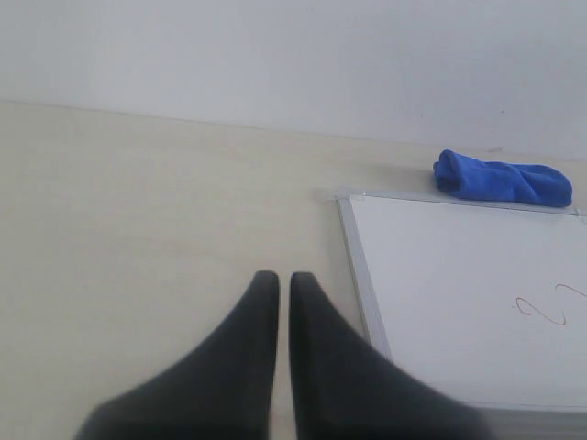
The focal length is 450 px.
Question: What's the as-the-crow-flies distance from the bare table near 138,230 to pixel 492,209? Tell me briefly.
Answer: ~40.0 cm

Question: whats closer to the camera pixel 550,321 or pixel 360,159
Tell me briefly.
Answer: Pixel 550,321 is in front.

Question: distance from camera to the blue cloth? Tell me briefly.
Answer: It's 54.8 cm away.

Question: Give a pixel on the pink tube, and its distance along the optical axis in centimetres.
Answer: I'd need a view that shows the pink tube, and this one doesn't.

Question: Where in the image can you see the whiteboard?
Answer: 440,276

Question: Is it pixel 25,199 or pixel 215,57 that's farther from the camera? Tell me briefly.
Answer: That would be pixel 215,57.

